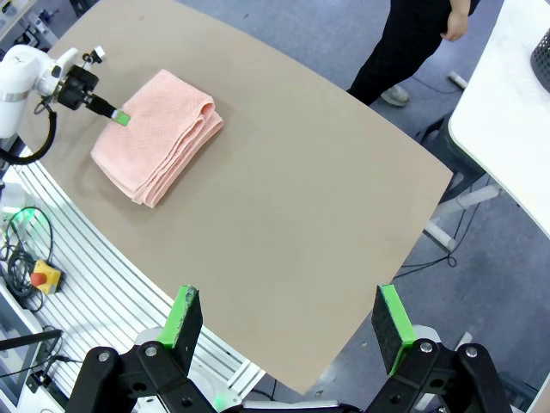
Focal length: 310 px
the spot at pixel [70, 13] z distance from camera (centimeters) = 183.1
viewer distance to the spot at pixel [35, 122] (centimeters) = 68.0
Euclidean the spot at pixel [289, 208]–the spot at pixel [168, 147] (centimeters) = 27.4
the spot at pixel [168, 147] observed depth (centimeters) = 59.0
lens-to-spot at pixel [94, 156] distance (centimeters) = 61.1
